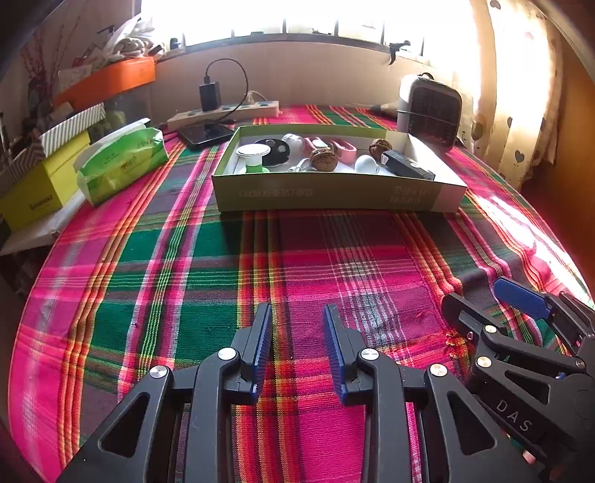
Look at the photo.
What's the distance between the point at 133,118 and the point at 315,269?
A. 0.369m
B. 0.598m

B

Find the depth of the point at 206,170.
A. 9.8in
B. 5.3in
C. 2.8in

A

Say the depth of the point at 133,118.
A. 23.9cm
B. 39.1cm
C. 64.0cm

B

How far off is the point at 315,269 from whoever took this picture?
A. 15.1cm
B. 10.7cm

A

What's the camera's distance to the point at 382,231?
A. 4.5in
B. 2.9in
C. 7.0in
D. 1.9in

C

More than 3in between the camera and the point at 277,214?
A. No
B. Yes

B

